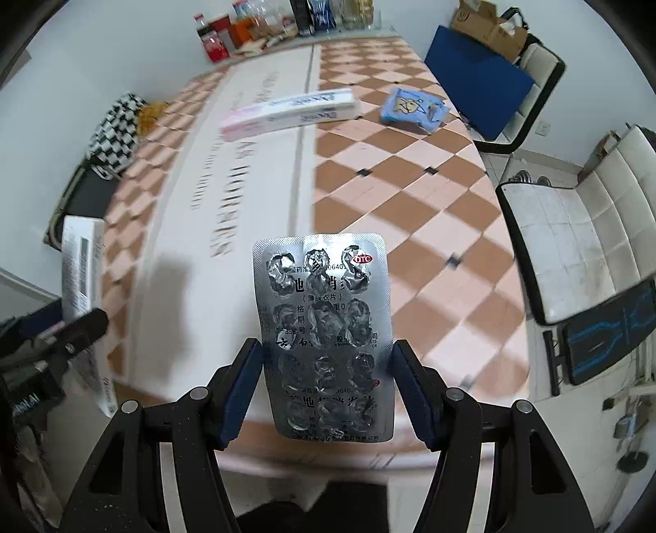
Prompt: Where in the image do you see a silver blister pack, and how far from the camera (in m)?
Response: [325, 332], 0.110 m

